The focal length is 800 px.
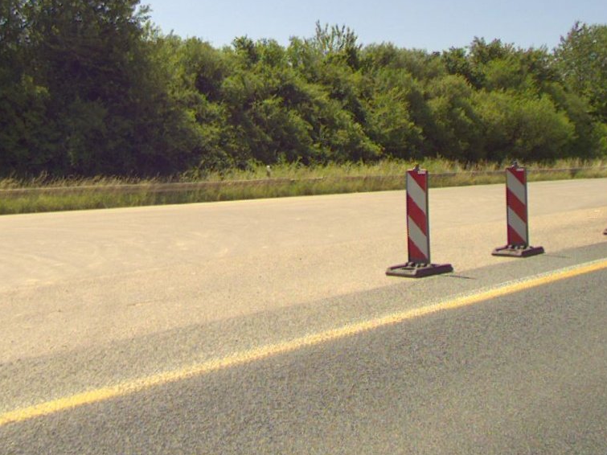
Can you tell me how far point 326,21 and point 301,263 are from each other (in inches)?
2161

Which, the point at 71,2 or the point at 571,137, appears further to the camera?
the point at 571,137

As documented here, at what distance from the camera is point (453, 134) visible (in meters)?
52.5

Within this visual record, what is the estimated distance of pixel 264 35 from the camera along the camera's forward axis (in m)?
46.6

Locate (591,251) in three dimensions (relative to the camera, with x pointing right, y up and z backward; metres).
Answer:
(3.87, -0.26, -11.99)

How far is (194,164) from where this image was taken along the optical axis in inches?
1426

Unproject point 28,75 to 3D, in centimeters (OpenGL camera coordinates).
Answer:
(-1103, 582, -3055)

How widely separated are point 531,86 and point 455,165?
14.0m

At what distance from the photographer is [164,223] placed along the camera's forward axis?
60.8ft

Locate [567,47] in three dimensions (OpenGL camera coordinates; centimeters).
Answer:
(2593, 1764, -8475)

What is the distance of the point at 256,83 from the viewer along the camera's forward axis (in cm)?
4330

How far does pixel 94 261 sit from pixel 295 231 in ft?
17.5

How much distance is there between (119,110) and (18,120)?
5265 mm

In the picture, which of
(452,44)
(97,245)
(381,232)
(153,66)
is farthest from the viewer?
(452,44)

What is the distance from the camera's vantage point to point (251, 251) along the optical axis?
1204 cm

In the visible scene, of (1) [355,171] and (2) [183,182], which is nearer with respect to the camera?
(2) [183,182]

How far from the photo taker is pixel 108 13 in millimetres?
35302

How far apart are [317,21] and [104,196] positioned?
38604 millimetres

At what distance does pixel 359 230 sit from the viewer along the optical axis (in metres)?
15.4

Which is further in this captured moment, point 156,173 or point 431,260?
point 156,173

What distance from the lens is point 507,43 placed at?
73.8 metres

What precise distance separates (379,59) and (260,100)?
1420cm

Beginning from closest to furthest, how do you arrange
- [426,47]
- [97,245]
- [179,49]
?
[97,245]
[179,49]
[426,47]
